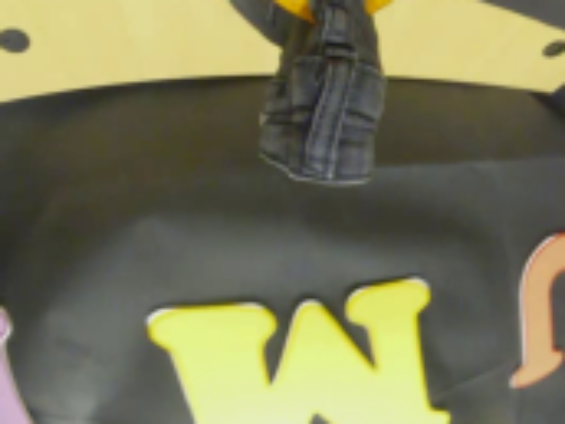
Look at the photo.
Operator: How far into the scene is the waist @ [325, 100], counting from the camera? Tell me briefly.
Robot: About 10.8 cm.
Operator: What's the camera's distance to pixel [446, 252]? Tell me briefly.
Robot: Roughly 50.9 cm from the viewpoint.
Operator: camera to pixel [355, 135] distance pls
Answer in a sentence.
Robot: I'd say 11.3 cm.
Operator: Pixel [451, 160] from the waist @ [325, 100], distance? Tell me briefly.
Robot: roughly 52.6 cm
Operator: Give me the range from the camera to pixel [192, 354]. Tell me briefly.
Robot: Around 44.6 cm.
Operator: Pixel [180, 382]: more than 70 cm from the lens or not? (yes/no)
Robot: No
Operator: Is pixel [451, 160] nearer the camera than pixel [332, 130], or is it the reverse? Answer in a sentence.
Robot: Pixel [332, 130] is the nearer one.
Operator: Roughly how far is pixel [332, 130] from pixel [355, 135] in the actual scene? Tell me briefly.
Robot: 0.9 cm or so.
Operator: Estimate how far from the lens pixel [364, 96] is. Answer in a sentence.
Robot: Pixel [364, 96] sits about 11.0 cm away.
